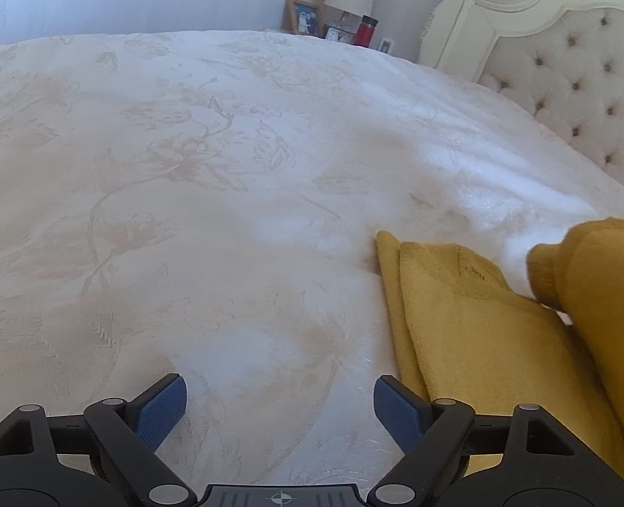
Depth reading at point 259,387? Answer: It's roughly 158 mm from the lens.
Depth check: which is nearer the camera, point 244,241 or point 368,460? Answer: Looks like point 368,460.
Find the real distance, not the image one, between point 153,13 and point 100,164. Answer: I get 1141 mm.
